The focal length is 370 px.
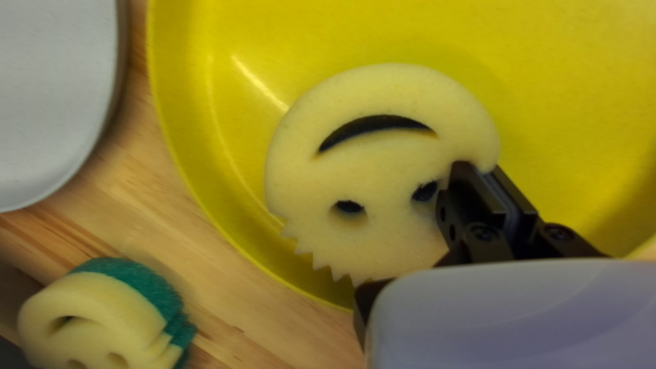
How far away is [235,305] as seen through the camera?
24.5cm

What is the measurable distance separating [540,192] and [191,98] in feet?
0.598

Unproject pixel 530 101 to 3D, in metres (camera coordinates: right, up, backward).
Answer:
(0.094, 0.043, -0.166)

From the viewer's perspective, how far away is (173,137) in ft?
0.600

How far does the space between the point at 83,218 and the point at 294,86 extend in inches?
6.78

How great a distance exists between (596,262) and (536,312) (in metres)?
0.023

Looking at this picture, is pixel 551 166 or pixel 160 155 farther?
pixel 160 155

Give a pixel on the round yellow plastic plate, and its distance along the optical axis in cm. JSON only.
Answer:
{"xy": [185, 136], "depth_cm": 18.7}

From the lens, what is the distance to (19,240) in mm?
260

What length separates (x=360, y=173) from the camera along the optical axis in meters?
0.153

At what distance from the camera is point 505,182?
131 millimetres

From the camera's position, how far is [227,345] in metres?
0.260

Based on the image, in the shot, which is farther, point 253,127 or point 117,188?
point 117,188

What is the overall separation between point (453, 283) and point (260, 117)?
14.4 centimetres

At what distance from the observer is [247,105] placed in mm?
191

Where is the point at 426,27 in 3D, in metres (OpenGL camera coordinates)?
(0.046, 0.075, -0.164)

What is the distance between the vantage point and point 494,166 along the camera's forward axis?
0.142 m

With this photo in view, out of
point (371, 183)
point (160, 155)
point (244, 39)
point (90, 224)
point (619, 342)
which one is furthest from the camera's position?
point (90, 224)
